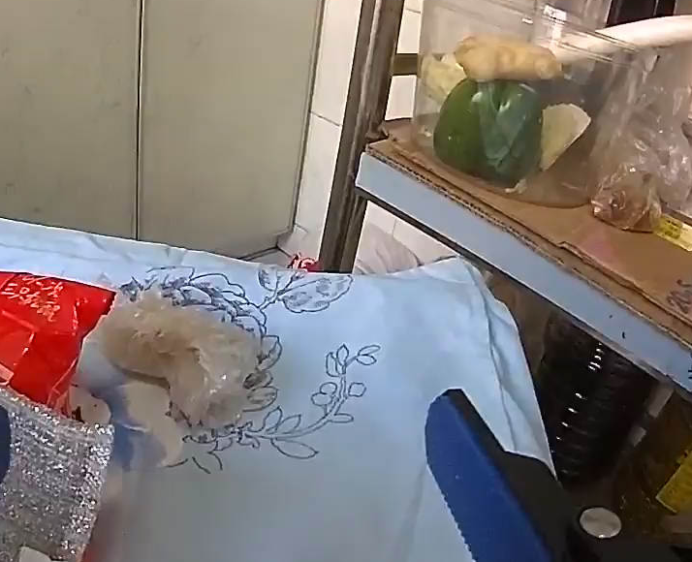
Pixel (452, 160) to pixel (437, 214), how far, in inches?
1.9 inches
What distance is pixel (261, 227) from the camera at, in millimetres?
1226 millimetres
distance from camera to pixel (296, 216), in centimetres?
128.4 centimetres
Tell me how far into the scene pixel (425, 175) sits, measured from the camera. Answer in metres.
0.498 metres
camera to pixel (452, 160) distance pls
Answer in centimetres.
49.6 centimetres
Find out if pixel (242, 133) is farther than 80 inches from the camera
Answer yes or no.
no
